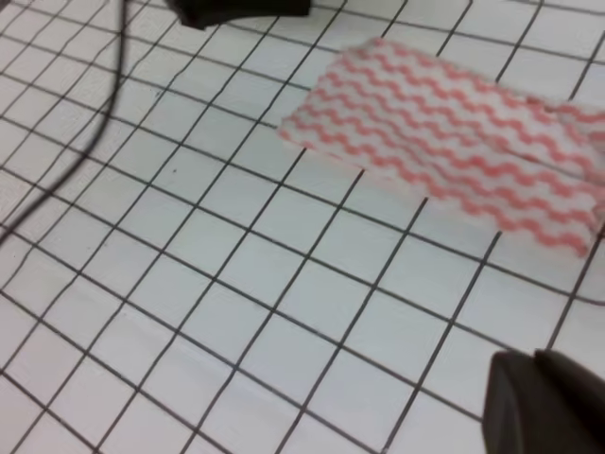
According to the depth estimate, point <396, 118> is 15.2 in from the camera.
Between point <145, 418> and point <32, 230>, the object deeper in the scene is point <32, 230>.
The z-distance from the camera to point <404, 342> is 12.2 in.
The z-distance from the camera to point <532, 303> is 11.8 in.
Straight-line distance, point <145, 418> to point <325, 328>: 4.5 in.
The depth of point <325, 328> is 12.8 in.
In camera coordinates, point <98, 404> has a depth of 13.5 in.
